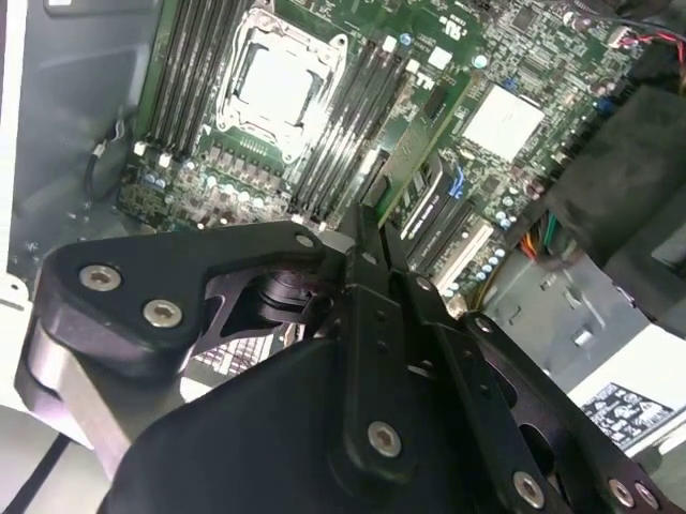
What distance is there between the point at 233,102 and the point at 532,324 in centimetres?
27.6

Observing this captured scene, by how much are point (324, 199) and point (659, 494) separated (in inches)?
11.57

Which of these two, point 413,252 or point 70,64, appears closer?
point 70,64

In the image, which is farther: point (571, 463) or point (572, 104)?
point (572, 104)

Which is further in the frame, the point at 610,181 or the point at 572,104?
the point at 572,104

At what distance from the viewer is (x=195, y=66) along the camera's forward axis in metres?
0.303

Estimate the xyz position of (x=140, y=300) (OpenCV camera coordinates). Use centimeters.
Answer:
(-3.4, 0.8, 7.1)

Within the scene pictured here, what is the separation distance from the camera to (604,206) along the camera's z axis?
257mm

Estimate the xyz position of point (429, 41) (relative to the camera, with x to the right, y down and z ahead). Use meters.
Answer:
(0.060, -0.147, 0.289)

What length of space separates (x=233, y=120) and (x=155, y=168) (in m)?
0.082

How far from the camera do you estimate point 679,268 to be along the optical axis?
0.220 m

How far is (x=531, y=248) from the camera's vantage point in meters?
0.328

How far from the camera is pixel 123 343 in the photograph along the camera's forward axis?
0.214 feet

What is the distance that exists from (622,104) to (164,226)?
14.65 inches

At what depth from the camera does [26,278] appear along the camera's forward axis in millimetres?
240

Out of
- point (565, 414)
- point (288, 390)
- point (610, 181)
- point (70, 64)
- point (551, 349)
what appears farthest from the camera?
point (551, 349)

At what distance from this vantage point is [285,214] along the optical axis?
36.5 cm

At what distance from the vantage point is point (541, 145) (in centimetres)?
32.2

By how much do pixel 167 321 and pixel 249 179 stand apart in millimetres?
291

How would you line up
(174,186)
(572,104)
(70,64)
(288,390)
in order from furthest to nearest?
(174,186) → (572,104) → (70,64) → (288,390)

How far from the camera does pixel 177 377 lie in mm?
72

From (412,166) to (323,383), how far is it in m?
0.104

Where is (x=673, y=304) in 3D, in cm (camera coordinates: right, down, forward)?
(17.2, 2.6, 21.7)
